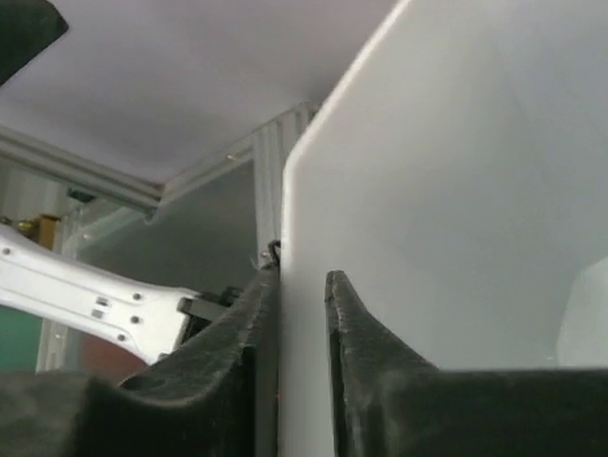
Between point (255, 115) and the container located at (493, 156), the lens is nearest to the container located at (493, 156).
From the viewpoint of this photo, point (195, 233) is 0.704m away.
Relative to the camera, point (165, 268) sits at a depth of 0.726m.
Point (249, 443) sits 0.081m from the camera.
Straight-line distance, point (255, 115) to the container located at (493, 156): 0.459m.
